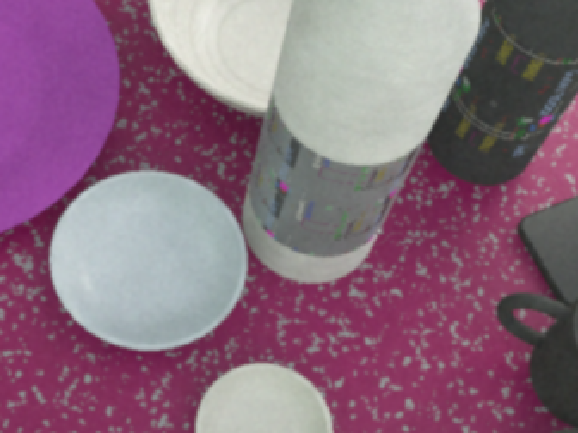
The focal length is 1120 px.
am i right that pixel [420, 287] is further from camera than pixel [367, 208]
Write 1 for yes and 0 for no.
1
Distance of pixel [522, 136] from the lens (m)? Reply in plain English.
From the viewpoint of this photo, pixel [522, 136] is 0.713 metres away.
what depth is the bowl at [148, 260] at
[m] Reply in plain English.
The distance between the lens and the bowl at [148, 260] is 0.705 metres.
